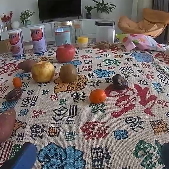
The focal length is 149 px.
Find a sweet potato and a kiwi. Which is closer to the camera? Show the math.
Sweet potato: pixel (2, 125), depth ~ 20.7 cm
Kiwi: pixel (68, 73), depth ~ 35.5 cm
Compare the depths: 20.7 < 35.5
Closer: sweet potato
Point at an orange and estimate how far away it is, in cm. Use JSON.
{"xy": [97, 96], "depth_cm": 29.5}
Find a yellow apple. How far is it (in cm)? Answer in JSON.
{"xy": [43, 72], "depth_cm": 34.9}
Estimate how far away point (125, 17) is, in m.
2.00
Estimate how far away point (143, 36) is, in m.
0.60
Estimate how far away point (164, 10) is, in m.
2.01
